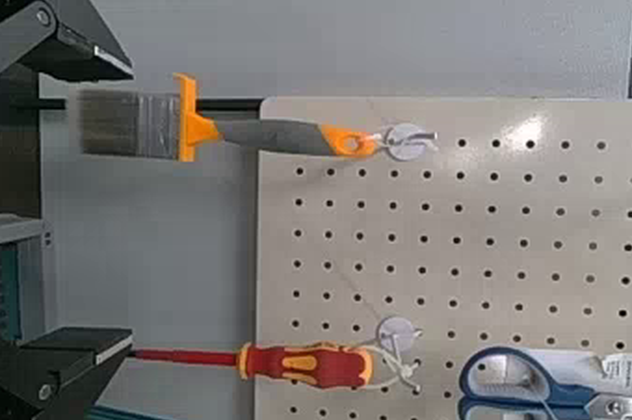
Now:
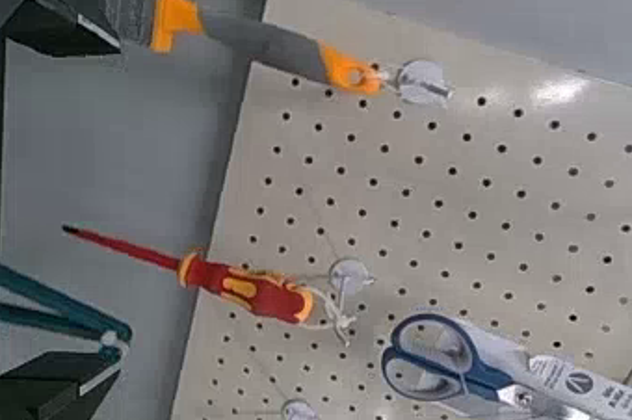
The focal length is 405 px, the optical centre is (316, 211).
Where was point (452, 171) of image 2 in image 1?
[458, 208]
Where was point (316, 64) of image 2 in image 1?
[319, 141]
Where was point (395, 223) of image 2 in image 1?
[423, 270]
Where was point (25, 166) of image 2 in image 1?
[66, 315]
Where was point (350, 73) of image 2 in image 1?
[348, 141]
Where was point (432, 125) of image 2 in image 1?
[427, 174]
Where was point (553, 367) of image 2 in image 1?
[626, 363]
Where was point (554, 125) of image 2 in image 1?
[530, 144]
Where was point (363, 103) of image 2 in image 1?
[362, 172]
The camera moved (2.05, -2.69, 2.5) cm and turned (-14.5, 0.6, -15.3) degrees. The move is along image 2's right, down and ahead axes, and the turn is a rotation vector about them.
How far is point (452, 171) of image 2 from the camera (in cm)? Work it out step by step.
Same point in image 1: (458, 208)
Lens distortion: small
Corrected for the turn = (458, 208) rotated by (14.5, -0.6, 15.3) degrees = (466, 143)
Disparity in y = 143 - 171 = -28 px
Pixels from centre = 143 - 211 = -68 px
Depth = (focal length * move down - pixels from centre * move ahead) / disparity = (405 * (-2.69) - (-68) * 2.5) / (-28) = (-1089.45 - (-170)) / (-28) = -919.45 / (-28) = 32.8 cm
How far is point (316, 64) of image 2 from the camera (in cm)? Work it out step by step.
Same point in image 1: (319, 141)
Lens distortion: small
Corrected for the turn = (319, 141) rotated by (14.5, -0.6, 15.3) degrees = (349, 33)
Disparity in x = 349 - 316 = 33 px
Pixels from centre = 349 - 316 = 33 px
Depth = (focal length * move right - pixels from centre * move ahead) / disparity = (405 * 2.05 - 33 * 2.5) / 33 = (830.25 - 82.5) / 33 = 747.75 / 33 = 22.7 cm
